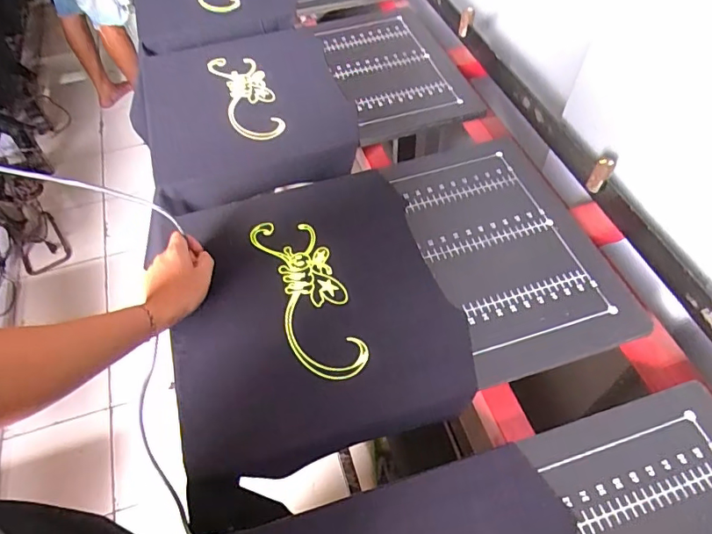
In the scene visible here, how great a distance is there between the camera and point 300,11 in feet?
4.239

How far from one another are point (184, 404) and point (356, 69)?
0.783m

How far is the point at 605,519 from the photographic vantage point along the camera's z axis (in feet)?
1.694

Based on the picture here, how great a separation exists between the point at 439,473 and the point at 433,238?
336mm

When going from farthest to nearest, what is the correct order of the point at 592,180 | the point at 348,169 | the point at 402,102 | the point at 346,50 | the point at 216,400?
the point at 346,50
the point at 402,102
the point at 348,169
the point at 592,180
the point at 216,400

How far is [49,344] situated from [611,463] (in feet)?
1.995

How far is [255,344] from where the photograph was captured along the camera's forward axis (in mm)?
657

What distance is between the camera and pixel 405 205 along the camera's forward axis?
2.578 feet

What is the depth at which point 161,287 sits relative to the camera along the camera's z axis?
24.99 inches

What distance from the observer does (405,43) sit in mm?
1137

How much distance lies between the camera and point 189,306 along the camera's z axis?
657 millimetres

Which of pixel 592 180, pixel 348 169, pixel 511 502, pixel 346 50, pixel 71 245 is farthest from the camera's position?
pixel 71 245

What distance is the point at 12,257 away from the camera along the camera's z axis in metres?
2.035

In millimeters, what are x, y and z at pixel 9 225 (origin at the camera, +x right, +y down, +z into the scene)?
(-1319, -159, 1909)

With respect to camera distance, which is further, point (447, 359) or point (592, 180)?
point (592, 180)

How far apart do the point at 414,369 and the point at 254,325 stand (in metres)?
0.219

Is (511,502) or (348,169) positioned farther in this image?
(348,169)

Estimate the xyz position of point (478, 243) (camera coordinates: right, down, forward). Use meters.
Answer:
(0.182, -0.035, 0.744)

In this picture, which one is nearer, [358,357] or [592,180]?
[358,357]

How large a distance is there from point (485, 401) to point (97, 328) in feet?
1.529

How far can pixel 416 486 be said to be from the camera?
0.535 m

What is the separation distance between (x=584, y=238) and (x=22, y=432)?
5.669 feet

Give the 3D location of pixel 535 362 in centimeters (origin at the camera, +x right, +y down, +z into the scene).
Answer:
(22.6, 12.0, 63.0)
